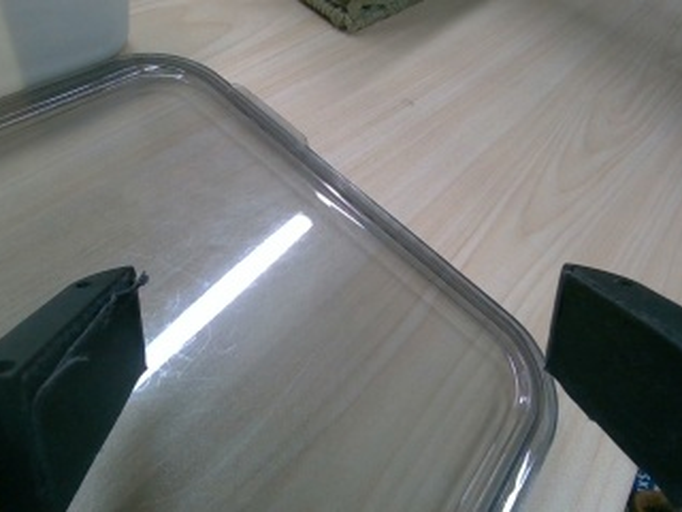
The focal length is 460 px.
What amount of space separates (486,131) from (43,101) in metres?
0.193

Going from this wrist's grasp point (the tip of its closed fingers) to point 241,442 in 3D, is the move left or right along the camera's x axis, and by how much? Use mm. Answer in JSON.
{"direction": "left", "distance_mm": 26}

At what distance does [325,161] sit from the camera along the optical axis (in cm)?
18.6

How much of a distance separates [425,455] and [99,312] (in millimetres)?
101

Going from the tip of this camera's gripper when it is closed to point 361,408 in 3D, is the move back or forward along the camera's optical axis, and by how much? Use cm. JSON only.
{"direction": "forward", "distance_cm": 2.3}

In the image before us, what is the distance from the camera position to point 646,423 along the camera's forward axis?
0.221 ft

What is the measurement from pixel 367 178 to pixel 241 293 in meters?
0.076

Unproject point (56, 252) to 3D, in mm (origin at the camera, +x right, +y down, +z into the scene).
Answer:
(-86, -1, 132)

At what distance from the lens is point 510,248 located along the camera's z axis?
193 millimetres

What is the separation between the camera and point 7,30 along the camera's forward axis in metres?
0.135

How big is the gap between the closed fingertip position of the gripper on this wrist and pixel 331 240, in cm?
5.5

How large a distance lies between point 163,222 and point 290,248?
4.4 centimetres

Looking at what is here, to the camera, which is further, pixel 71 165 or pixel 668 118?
pixel 668 118

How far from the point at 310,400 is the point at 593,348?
80mm

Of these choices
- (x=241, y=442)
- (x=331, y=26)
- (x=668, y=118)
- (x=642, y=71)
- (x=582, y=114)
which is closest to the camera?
(x=241, y=442)

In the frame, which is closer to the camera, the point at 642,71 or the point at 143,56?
the point at 143,56

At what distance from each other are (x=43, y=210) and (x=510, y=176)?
19.0 cm

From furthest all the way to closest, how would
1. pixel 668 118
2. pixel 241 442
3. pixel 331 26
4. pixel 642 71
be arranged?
1. pixel 642 71
2. pixel 668 118
3. pixel 331 26
4. pixel 241 442

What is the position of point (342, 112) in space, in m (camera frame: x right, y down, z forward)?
(0.000, -0.064, 0.208)

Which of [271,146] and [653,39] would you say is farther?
[653,39]

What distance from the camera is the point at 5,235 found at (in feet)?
0.427

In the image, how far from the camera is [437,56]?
0.256 metres

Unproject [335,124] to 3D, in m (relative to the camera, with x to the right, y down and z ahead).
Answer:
(-0.003, -0.057, 0.202)

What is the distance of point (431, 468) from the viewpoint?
133 millimetres

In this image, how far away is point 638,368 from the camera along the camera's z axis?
6.8cm

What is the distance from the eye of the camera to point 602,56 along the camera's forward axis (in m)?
0.315

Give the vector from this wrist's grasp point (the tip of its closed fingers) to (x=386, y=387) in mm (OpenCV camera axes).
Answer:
(14, 33, 29)
